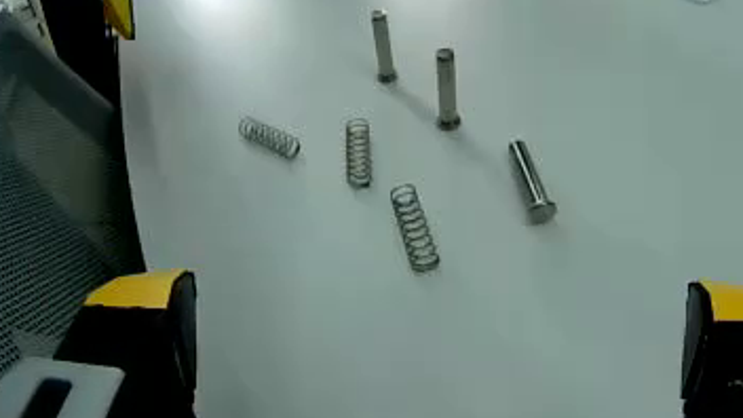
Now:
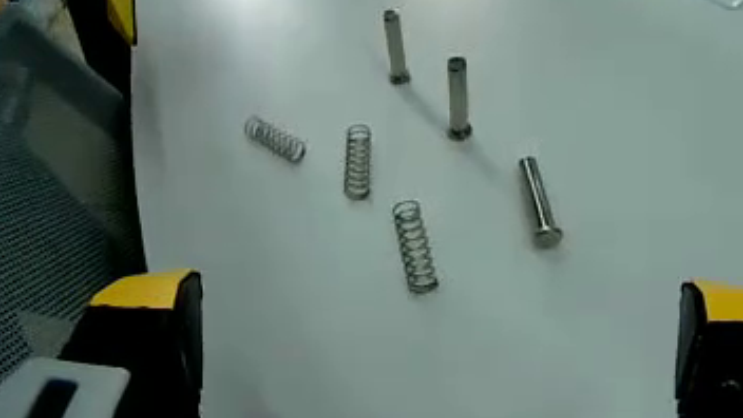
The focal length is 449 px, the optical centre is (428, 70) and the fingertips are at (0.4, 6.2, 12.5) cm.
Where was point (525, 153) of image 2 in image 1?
[513, 138]
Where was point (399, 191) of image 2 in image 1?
[396, 178]
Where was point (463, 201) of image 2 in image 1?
[457, 186]
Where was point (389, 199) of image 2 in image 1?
[386, 186]
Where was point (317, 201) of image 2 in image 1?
[314, 194]
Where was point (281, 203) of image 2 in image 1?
[278, 197]
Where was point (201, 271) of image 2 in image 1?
[195, 270]
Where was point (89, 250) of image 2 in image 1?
[83, 253]
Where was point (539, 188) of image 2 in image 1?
[530, 168]
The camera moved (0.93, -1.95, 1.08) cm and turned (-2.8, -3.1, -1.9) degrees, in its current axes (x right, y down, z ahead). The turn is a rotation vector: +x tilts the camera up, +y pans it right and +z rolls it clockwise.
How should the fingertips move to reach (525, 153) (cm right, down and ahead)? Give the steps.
Match in image 1: (513, 138)
Lens distortion: small
Without the rotation = (513, 138) rotated by (2.8, 3.1, 1.9) degrees = (536, 120)
Shift in y = 120 - 153 = -33 px
Pixels from centre = 120 - 70 = 50 px
Depth = (focal length * move down - pixels from centre * move ahead) / shift = (449 * (-1.95) - 50 * 1.08) / (-33) = (-875.55 - 54) / (-33) = -929.55 / (-33) = 28.2 cm
Right of the camera = (x - centre x) * depth / focal length = (525 - 428) * 28.2 / 449 = 6.1 cm
Down from the camera = (y - centre y) * depth / focal length = (153 - 70) * 28.2 / 449 = 5.2 cm
Offset = (right, down, depth) - fingertips = (6.1, 5.2, 28.2) - (0.4, 6.2, 12.5) = (5.7, -1.0, 15.7) cm
Between the fingers? no
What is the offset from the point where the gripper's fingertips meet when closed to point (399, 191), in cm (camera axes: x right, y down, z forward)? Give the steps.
Match in image 1: (396, 178)
Lens distortion: small
Without the rotation = (396, 178) rotated by (2.8, 3.1, 1.9) degrees = (417, 154)
Shift in y = 154 - 191 = -37 px
Pixels from centre = 154 - 70 = 84 px
Depth = (focal length * move down - pixels from centre * move ahead) / shift = (449 * (-1.95) - 84 * 1.08) / (-37) = (-875.55 - 90.72) / (-37) = -966.27 / (-37) = 26.1 cm
Right of the camera ~ -1.7 cm
Down from the camera ~ 7.2 cm
Offset = (right, down, depth) - fingertips = (-1.7, 7.2, 26.1) - (0.4, 6.2, 12.5) = (-2.1, 1.0, 13.6) cm
Between the fingers? no
